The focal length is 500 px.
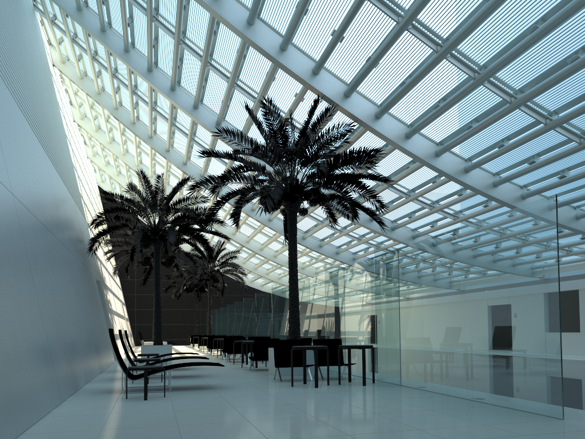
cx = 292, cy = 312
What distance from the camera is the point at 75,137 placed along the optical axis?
26.2 metres

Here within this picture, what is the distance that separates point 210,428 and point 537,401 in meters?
4.00

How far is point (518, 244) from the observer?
6.49 metres

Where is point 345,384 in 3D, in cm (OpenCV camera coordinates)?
(105, 143, 990)

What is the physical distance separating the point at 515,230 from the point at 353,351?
581 centimetres

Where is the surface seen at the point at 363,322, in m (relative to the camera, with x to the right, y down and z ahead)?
(1.61, 0.24, 11.25)

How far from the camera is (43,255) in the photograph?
8979mm

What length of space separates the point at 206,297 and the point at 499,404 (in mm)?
36790

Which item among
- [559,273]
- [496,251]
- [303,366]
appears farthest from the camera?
[303,366]

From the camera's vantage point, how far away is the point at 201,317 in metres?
42.0

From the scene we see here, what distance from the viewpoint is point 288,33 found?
37.9ft

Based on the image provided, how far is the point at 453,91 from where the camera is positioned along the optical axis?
11274mm

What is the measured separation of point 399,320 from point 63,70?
67.9ft

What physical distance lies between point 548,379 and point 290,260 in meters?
7.61

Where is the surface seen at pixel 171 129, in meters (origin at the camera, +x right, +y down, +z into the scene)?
(-5.06, -7.64, 20.84)

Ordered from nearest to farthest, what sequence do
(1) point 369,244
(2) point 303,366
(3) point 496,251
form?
(3) point 496,251 → (2) point 303,366 → (1) point 369,244

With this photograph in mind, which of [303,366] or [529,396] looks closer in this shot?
[529,396]

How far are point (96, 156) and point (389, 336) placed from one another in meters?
30.8

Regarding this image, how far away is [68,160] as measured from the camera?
1856cm

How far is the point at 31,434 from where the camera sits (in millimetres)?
5282

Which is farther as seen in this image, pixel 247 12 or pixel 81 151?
pixel 81 151

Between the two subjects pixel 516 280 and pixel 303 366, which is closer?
pixel 516 280

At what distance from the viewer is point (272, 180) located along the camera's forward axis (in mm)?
10981
